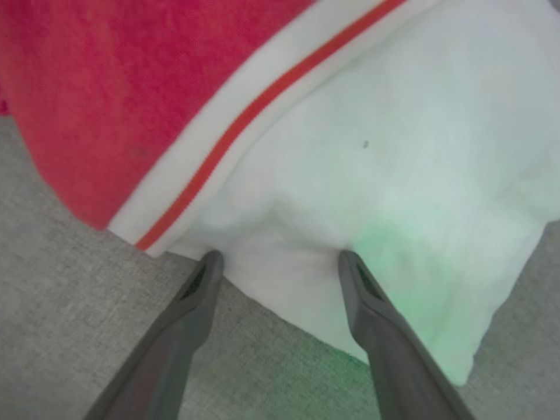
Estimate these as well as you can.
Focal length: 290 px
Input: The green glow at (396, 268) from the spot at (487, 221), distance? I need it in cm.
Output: 3.6
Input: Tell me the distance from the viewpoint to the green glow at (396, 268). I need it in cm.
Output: 10.1
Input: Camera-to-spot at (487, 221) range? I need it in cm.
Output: 10.0
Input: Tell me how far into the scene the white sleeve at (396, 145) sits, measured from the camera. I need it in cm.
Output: 9.4
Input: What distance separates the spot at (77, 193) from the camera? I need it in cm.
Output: 8.4
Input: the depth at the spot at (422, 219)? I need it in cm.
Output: 9.8
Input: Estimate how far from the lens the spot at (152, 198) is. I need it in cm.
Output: 8.5
